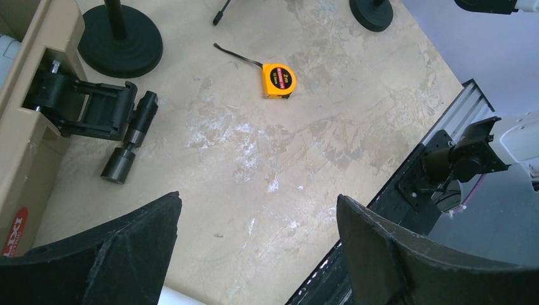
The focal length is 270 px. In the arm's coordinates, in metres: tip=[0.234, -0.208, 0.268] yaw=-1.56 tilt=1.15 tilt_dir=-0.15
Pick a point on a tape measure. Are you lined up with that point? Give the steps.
Tape measure: pixel (278, 74)
Going straight down, the gripper lands at: (204, 220)
Error right in the image ≈ 0.099 m
Error up in the image ≈ 0.236 m
Image right, in the arm's axes = (cos(yaw), sin(yaw)) = (cos(-1.56), sin(-1.56)) = (0.011, -1.000)
Image up, in the arm's axes = (-sin(yaw), cos(yaw)) = (1.000, 0.011)
Move = error right * image right + error up * image up = 0.099 * (0.011, -1.000) + 0.236 * (1.000, 0.011) = (0.237, -0.096) m
New position = tip + move = (0.234, -0.208) + (0.237, -0.096) = (0.471, -0.304) m
Length of the move = sqrt(0.237^2 + (-0.096)^2) = 0.256 m
Lined up (within 0.02 m)? 0.256 >= 0.02, so no
